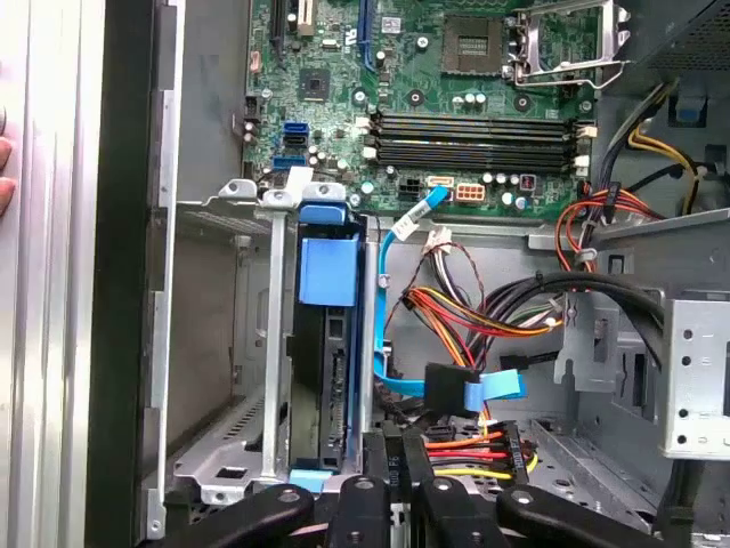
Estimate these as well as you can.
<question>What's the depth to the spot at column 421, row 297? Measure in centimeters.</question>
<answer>About 28.7 cm.</answer>
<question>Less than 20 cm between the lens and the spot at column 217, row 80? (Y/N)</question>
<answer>N.</answer>
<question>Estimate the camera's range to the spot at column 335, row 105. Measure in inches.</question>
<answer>About 12.9 in.</answer>
